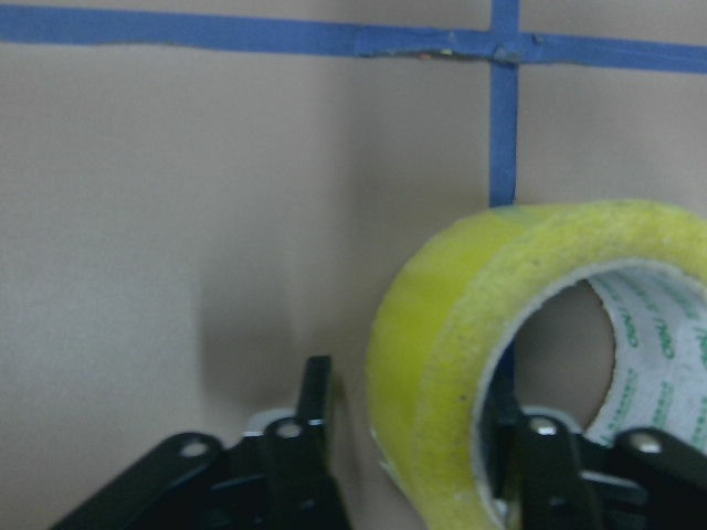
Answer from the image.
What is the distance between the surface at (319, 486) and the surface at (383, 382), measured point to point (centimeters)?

Around 5.5 centimetres, point to point.

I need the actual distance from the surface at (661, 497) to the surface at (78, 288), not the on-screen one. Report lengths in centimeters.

Straight line: 14.7 centimetres.

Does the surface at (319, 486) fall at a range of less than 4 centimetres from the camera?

No

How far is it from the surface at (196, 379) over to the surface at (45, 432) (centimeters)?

I get 4.3 centimetres.

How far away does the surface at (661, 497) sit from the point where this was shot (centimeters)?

I'd estimate 9.0 centimetres.

